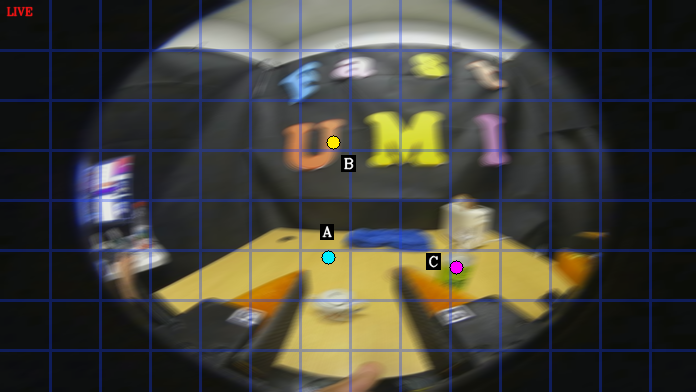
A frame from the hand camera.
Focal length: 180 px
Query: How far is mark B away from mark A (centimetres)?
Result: 59.6 cm.
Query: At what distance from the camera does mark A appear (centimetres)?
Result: 53.6 cm.
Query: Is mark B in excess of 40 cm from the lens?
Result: Yes.
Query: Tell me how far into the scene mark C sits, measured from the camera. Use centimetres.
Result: 20.5 cm.
